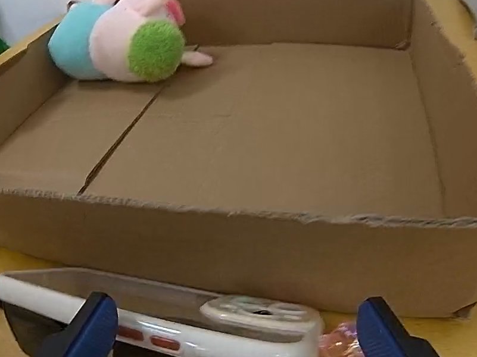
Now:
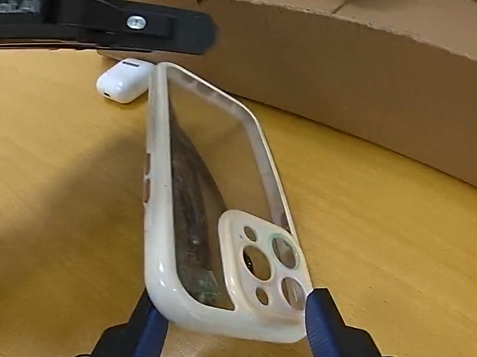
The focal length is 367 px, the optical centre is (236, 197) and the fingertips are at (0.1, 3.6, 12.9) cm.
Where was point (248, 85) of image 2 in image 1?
[54, 252]
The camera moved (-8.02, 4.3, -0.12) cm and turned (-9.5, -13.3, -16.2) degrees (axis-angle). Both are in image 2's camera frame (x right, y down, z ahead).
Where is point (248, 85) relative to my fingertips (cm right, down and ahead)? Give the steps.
In image 1: (54, 252)
Lens distortion: too large to triangulate
Depth by eye ~ 23.0 cm
Right of the camera ~ 0.8 cm
Down from the camera ~ -7.3 cm
Offset = (right, down, depth) - fingertips = (0.8, -7.3, 23.0) - (0.1, 3.6, 12.9) = (0.7, -10.9, 10.1) cm
Would the fingertips close on that exact spot? no
